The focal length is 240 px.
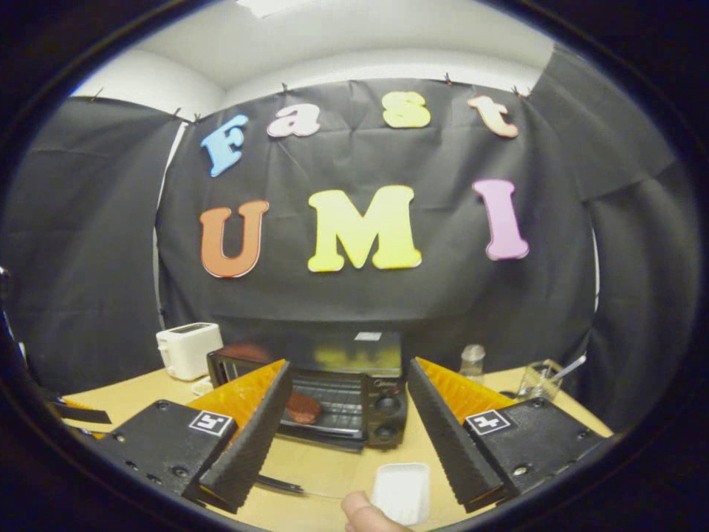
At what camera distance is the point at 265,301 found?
0.731 m

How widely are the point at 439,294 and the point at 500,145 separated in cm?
70.1

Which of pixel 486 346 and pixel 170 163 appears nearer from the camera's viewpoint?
pixel 486 346

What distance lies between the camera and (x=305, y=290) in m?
0.728

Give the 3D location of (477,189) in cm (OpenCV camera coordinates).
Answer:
(41.2, -29.1, 67.7)

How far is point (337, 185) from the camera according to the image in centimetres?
77.0

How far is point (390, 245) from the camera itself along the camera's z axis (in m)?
0.716

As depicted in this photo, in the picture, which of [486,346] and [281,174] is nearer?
[486,346]

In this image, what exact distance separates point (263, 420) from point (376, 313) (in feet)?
2.077

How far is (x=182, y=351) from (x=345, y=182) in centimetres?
79.5

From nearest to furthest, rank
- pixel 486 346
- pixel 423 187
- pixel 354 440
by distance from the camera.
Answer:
1. pixel 354 440
2. pixel 486 346
3. pixel 423 187

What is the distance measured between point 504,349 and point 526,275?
0.913ft

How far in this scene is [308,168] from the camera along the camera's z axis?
2.599 ft

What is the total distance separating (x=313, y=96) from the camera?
0.818 metres

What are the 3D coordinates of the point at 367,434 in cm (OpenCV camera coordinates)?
(2.3, 29.5, 27.7)

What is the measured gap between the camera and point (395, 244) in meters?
0.715

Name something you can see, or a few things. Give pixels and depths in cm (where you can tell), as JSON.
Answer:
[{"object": "oven", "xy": [381, 398], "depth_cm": 27.5}, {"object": "meat", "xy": [301, 407]}]

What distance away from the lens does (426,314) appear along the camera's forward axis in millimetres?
673
